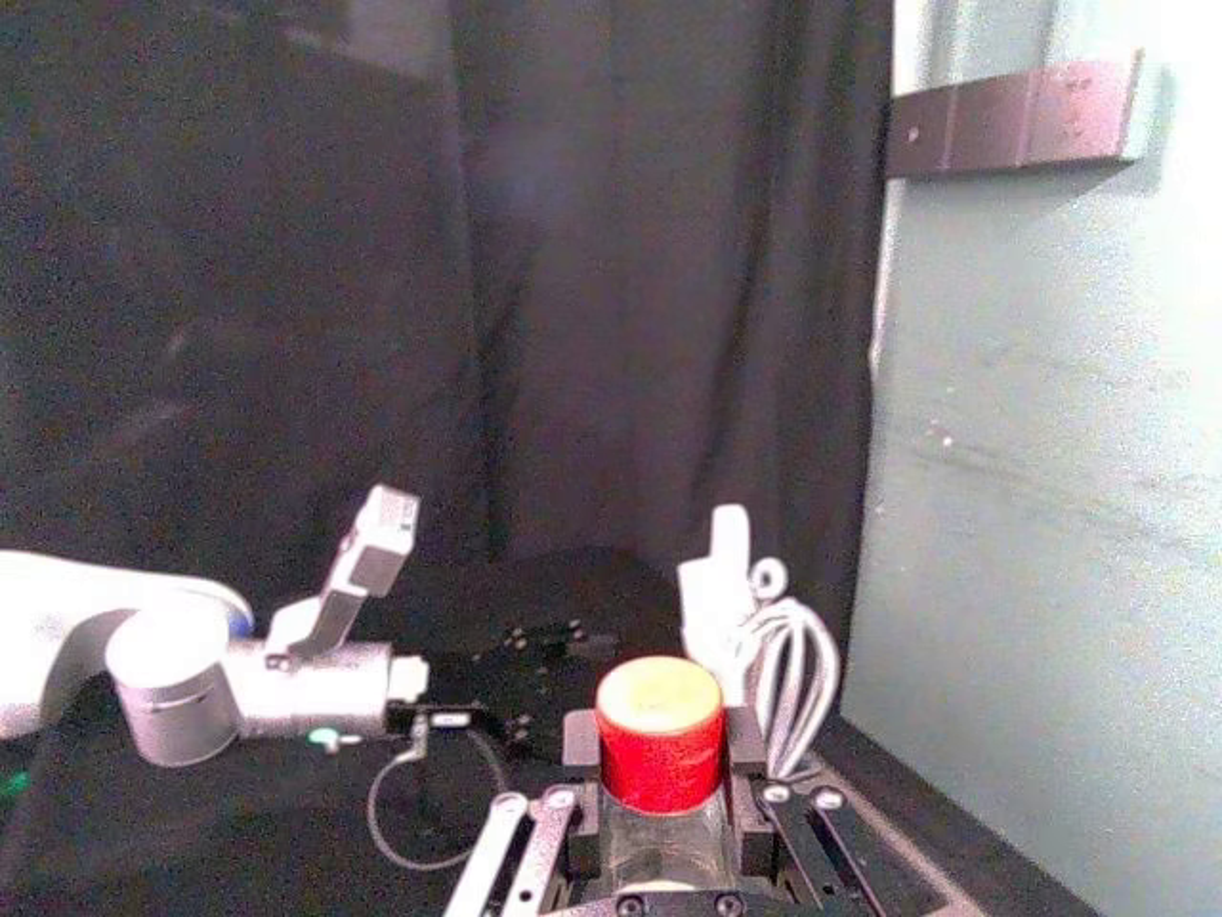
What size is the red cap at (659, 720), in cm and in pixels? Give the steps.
Physical size ≈ 3.3 cm
Endpoints: (659, 658), (659, 812)
Apparent size = 812 − 658 = 154 px
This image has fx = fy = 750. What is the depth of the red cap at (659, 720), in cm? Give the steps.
Distance = focal length × physical size ÷ apparent size = 750 × 3.3 ÷ 154 = 16.1 cm
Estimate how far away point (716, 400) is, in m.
0.952
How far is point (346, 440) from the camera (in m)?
0.818
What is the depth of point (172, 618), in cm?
42.9
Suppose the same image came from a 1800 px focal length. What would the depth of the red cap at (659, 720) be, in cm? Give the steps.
Distance = focal length × physical size ÷ apparent size = 1800 × 3.3 ÷ 154 = 38.6 cm
